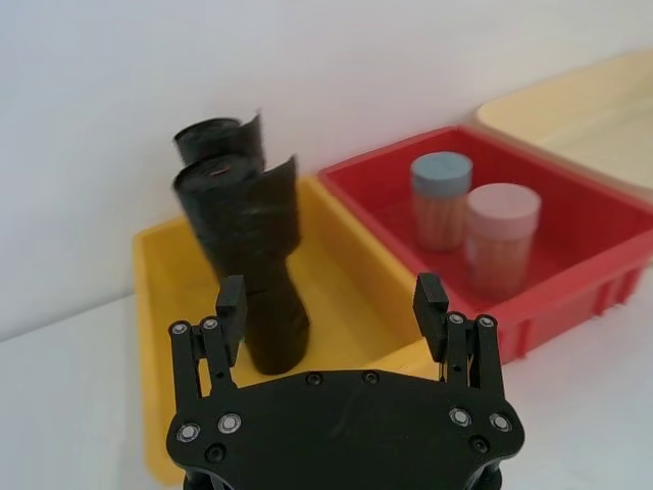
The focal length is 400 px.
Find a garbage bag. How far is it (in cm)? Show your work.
Location: (254, 271)
Endpoints: (210, 262), (299, 220)
Size in pixels = √((299 - 210)² + (262 - 220)²) = 98 px
Physical size ≈ 6.5 cm
Depth = focal length · physical size / size in pixels = 400 · 6.5 / 98 = 26.5 cm
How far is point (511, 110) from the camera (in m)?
0.52
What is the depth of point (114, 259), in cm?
40.7
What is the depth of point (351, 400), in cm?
11.0
